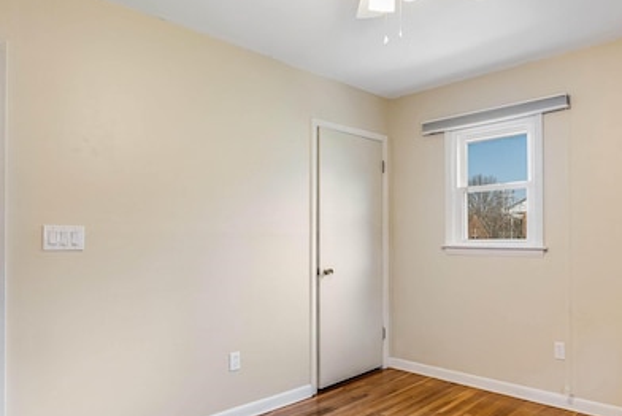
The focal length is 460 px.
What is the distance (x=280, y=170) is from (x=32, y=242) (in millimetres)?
1523

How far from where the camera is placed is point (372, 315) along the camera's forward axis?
3.97 m

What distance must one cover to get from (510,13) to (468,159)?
1.34m

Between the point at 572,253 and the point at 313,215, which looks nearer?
the point at 572,253

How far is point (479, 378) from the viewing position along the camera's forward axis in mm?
3373

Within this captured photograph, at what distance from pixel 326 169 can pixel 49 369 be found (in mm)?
2169

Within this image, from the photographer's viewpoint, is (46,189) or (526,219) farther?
(526,219)

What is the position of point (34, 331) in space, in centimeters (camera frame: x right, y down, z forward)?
(-129, 60, 241)

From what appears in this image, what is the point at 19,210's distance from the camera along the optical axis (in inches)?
95.6

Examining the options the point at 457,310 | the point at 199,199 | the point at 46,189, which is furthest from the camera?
the point at 457,310

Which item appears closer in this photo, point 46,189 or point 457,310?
point 46,189

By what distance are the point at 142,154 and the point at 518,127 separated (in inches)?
101

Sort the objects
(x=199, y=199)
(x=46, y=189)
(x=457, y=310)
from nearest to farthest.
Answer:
1. (x=46, y=189)
2. (x=199, y=199)
3. (x=457, y=310)

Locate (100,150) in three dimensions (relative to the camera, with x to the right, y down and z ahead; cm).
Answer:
(-108, -30, 267)

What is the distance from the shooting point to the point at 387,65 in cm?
343

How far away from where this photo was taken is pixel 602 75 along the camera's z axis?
279 cm

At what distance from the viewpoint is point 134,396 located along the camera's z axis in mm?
2679

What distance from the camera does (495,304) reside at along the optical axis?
331 cm

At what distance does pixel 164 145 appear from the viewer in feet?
9.44

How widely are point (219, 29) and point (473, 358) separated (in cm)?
297

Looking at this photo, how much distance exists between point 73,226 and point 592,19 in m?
3.08

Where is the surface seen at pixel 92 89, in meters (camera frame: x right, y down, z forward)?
(-1.11, -0.61, 2.66)

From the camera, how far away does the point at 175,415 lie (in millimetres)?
2815
